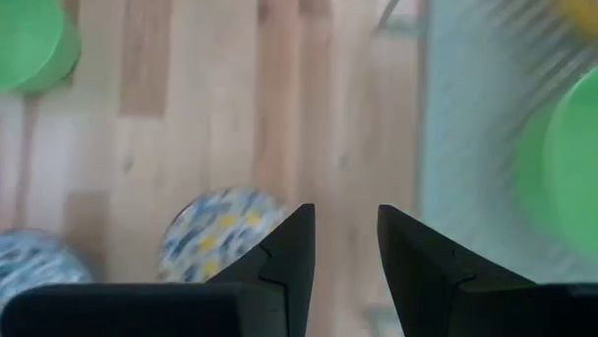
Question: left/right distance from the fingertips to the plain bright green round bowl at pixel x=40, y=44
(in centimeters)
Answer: 28.2 to the left

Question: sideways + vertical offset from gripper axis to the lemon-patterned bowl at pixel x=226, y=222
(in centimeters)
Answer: 9.5 to the left / 10.2 down

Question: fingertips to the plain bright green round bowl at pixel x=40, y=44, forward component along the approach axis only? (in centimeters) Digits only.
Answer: 23.7

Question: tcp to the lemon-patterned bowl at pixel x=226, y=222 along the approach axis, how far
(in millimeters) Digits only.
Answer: 167

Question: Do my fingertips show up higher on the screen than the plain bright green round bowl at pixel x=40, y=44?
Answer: no

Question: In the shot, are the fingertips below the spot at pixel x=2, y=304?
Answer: no

